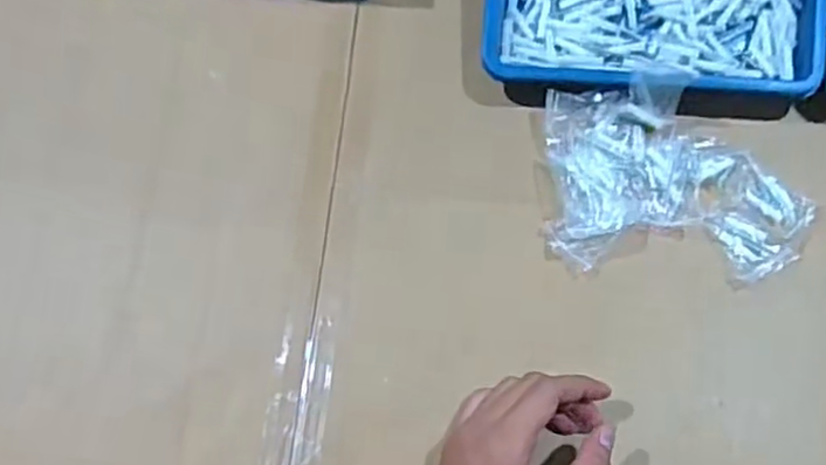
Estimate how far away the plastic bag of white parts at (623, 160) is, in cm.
53.3
